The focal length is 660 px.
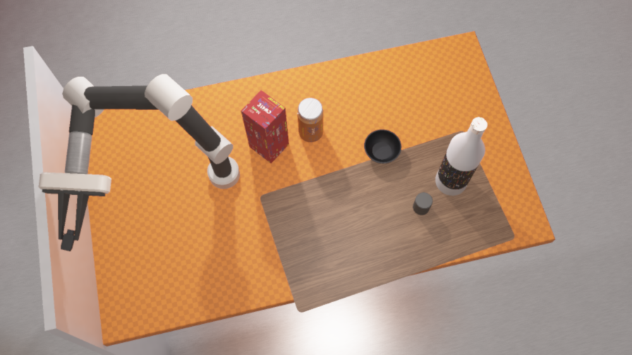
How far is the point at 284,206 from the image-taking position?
5.089 feet

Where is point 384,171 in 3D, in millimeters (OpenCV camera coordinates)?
(166, -14, 1584)

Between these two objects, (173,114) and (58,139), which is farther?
(58,139)

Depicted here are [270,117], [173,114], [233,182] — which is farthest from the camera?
[233,182]

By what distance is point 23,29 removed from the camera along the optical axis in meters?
2.647

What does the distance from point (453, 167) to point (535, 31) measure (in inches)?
57.21

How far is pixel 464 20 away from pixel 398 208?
137.2 cm

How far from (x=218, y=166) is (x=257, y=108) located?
0.162 m

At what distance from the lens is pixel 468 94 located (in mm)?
1664

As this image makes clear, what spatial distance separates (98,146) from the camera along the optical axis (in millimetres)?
1614

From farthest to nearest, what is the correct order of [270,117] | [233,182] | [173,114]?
[233,182]
[270,117]
[173,114]

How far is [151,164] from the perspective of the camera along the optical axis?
159.5 centimetres

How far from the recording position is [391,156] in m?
1.591

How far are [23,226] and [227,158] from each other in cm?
121.5

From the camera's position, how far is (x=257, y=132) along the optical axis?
4.834ft

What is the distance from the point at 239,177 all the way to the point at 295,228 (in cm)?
18.8

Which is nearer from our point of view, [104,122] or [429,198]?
[429,198]

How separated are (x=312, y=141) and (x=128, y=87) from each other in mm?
544

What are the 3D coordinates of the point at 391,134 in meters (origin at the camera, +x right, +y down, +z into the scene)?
(0.183, -0.104, 1.595)

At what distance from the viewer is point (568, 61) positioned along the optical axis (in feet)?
8.452

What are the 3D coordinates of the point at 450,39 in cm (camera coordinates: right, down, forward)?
(35.4, -36.3, 172.6)

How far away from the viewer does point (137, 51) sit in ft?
8.543

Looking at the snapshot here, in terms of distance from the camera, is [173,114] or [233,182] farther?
[233,182]
